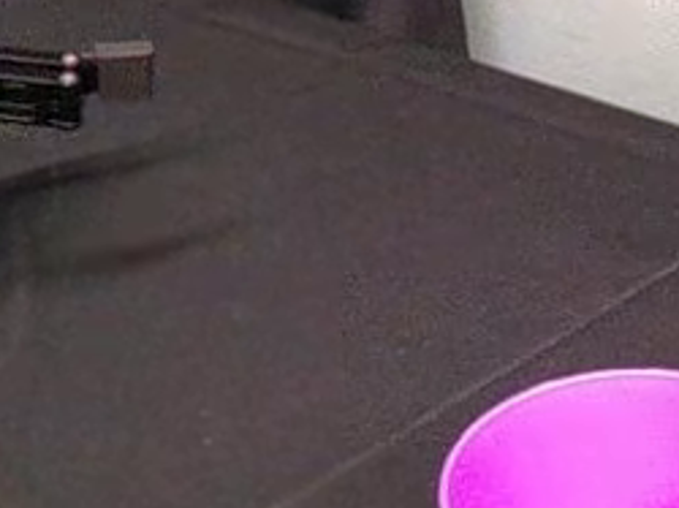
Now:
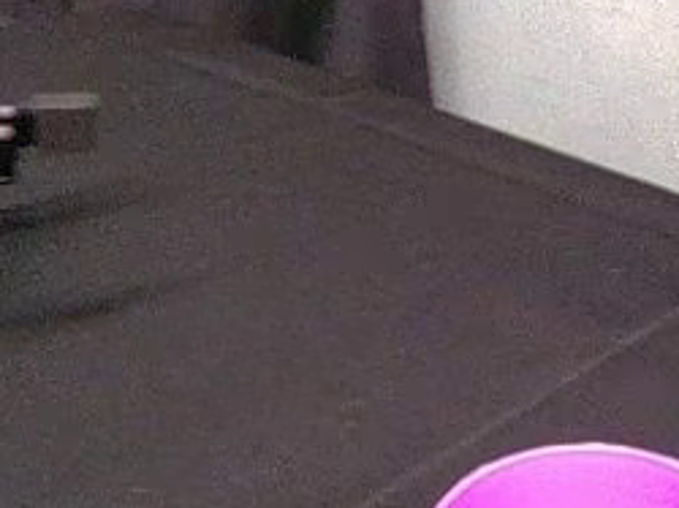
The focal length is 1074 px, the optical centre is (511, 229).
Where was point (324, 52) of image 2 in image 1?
[362, 10]
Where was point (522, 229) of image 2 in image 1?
[560, 171]
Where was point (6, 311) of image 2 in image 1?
[73, 255]
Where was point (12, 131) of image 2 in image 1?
[77, 79]
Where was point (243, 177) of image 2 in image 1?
[289, 129]
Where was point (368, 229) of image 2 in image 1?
[411, 174]
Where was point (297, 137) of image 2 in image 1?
[339, 89]
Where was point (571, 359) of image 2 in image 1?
[609, 290]
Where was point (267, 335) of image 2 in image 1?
[319, 273]
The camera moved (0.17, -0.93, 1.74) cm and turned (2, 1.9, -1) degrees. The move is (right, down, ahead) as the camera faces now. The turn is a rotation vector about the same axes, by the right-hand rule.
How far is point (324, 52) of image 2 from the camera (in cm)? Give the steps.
In image 1: (362, 10)
Lens distortion: small
Corrected for the turn = (362, 10) rotated by (-2, -1.9, 1) degrees = (330, 45)
Disparity in y = 45 - 52 = -7 px, too small to triangulate
Depth by eye ≈ 96.6 cm
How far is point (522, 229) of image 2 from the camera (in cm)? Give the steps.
In image 1: (560, 171)
Lens distortion: small
Corrected for the turn = (560, 171) rotated by (-2, -1.9, 1) degrees = (525, 209)
Disparity in y = 209 - 229 = -20 px
Pixels from centre = 209 - 229 = -20 px
Depth = (focal length * move down - pixels from centre * move ahead) / disparity = (1074 * (-0.93) - (-20) * 1.74) / (-20) = (-998.82 - (-34.8)) / (-20) = -964.02 / (-20) = 48.2 cm
